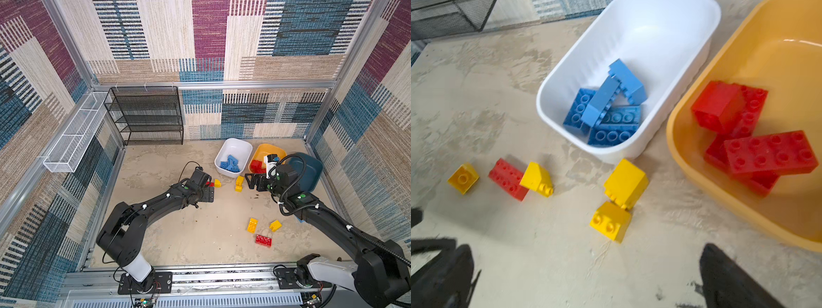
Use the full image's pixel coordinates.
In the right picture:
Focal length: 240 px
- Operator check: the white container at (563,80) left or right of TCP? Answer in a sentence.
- Relative to my fingers, the white container at (563,80) is on my left.
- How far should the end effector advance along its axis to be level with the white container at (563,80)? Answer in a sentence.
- Measured along the approach axis, the fingertips are short of the white container at (563,80) by 28.0 centimetres.
